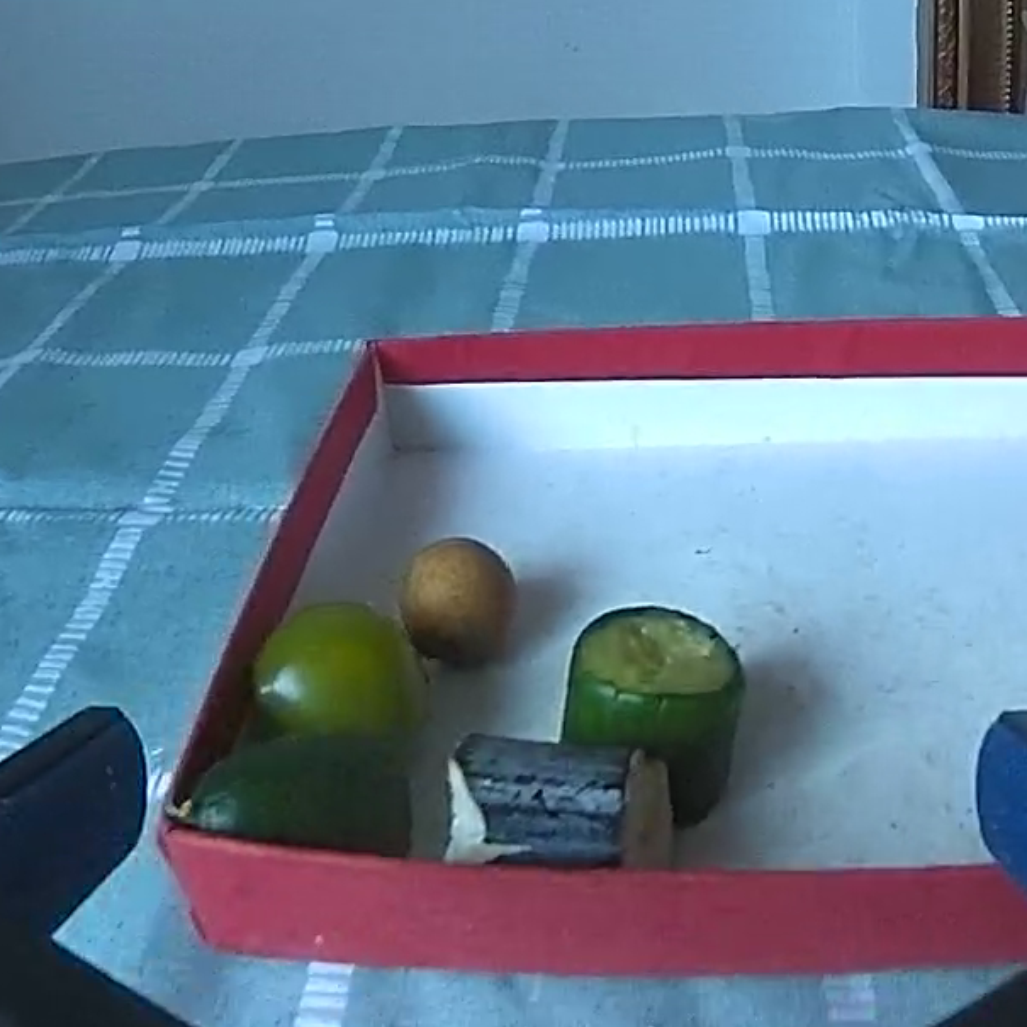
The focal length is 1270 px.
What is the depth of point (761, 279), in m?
0.460
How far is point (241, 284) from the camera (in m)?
0.484
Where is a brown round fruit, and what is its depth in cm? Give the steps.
Position in the image: (452, 589)
Edge pixels: (438, 658), (477, 542)
Size in pixels = sqrt((477 - 438)^2 + (658 - 542)^2) = 122 px
Real size: about 2.6 cm
Depth = focal length * real size / size in pixels = 1270 * 2.6 / 122 = 27.1 cm
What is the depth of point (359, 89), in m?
0.843
